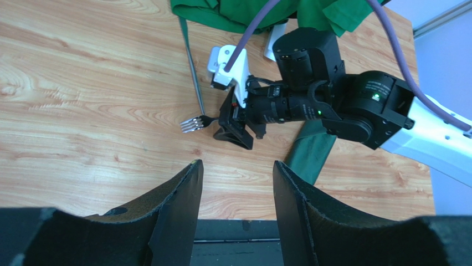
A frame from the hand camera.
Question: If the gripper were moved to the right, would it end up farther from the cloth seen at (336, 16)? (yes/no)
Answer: No

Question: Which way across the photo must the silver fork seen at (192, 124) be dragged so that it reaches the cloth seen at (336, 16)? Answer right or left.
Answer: right

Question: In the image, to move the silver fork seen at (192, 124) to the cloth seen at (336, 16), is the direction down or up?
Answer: up

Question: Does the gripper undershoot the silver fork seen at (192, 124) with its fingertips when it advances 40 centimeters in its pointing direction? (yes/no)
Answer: No

